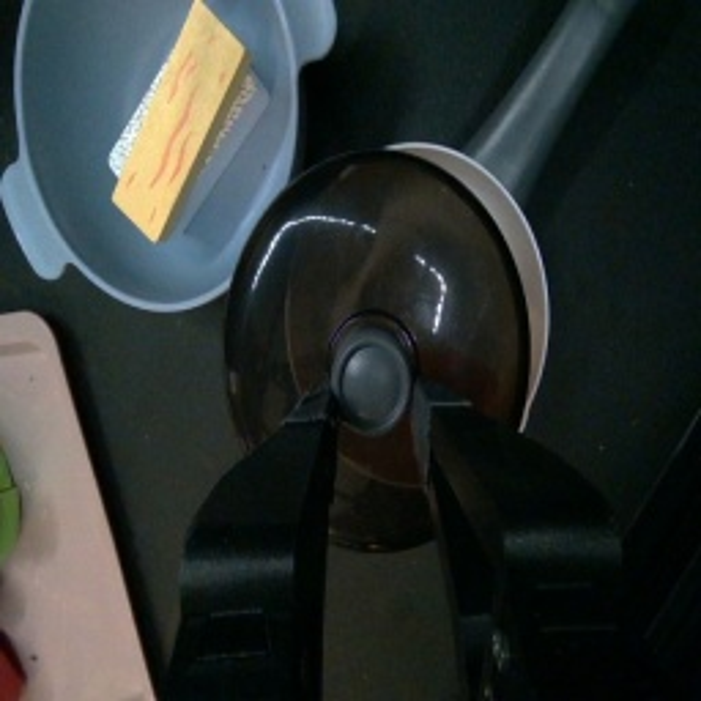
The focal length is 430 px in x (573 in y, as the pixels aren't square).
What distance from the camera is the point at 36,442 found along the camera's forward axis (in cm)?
29.4

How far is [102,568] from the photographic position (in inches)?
11.44

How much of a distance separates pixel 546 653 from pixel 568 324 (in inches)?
8.09

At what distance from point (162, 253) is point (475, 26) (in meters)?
0.205

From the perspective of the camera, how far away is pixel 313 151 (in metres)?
0.255

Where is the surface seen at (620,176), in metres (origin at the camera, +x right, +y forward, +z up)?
(0.146, 0.230, 0.071)

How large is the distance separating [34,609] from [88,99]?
0.265m

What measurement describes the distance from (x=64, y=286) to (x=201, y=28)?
0.528 ft

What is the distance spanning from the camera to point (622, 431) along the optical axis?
0.244m

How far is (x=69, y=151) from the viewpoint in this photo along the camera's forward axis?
0.248 meters

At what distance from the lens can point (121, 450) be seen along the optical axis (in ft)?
0.957

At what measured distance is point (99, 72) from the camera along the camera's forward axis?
25.6cm

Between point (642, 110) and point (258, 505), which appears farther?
point (642, 110)

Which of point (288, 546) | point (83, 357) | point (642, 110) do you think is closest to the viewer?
point (288, 546)

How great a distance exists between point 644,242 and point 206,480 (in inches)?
11.11

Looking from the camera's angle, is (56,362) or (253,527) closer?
(253,527)

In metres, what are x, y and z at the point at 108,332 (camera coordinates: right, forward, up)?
(-0.161, 0.285, 0.010)

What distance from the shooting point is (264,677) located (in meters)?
0.067

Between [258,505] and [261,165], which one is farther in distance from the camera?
[261,165]

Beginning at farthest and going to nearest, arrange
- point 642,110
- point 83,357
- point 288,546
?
1. point 83,357
2. point 642,110
3. point 288,546

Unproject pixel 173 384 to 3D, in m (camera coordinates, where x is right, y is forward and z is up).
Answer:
(-0.115, 0.281, -0.016)

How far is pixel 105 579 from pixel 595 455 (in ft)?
1.054

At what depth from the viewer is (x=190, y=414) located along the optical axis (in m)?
0.281
